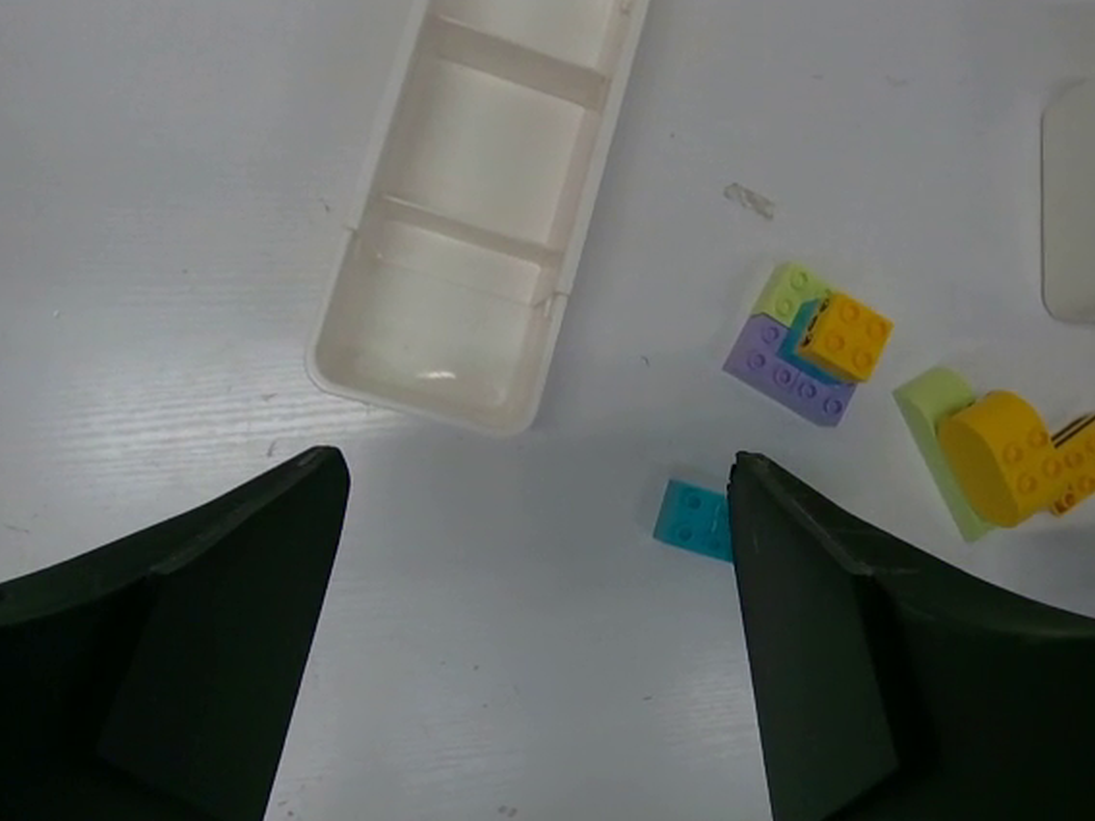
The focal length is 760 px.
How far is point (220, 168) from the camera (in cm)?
36.2
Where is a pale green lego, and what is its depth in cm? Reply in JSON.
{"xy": [793, 284], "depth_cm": 38.6}
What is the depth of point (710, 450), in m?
0.398
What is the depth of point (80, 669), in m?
0.070
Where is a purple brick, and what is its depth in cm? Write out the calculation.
Pixel: (754, 361)
Edge pixels: (739, 338), (847, 405)
Apparent size = sqrt((847 - 739)**2 + (405 - 338)**2) = 127 px
Real size ~ 6.5 cm
Distance = focal length * real size / apparent size = 760 * 6.5 / 127 = 38.9 cm
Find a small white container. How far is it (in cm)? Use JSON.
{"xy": [471, 212], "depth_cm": 37.9}
